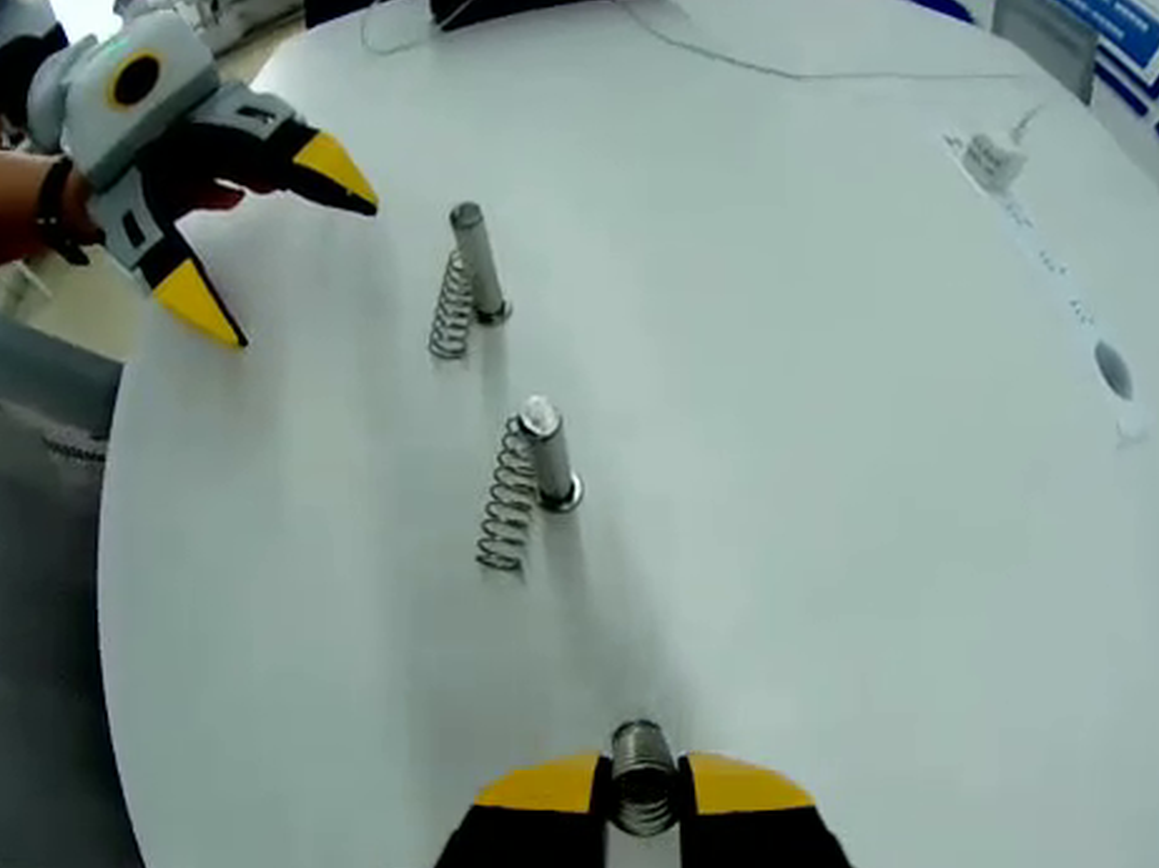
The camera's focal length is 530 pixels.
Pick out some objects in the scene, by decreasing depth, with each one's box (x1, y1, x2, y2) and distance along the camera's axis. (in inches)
- white plug: [963, 133, 1026, 193]; 9.7 in
- metal pin: [519, 396, 582, 512]; 6.4 in
- metal pin: [449, 201, 512, 326]; 5.9 in

